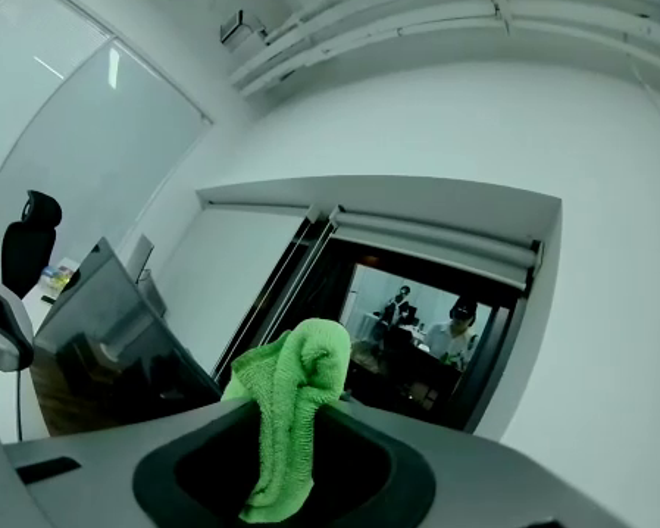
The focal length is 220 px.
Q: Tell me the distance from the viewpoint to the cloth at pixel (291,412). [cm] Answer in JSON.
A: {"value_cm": 6.8}
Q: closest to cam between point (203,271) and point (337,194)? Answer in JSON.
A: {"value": "point (337,194)"}
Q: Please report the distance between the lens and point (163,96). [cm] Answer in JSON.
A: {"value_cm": 131.4}
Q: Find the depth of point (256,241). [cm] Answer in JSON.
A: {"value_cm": 111.3}
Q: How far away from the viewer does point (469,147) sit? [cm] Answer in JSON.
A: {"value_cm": 58.8}
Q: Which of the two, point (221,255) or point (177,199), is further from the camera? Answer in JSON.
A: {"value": "point (177,199)"}
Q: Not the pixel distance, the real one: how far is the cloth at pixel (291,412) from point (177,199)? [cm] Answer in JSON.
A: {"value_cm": 208.5}
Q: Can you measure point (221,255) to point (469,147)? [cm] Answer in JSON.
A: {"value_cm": 126.3}
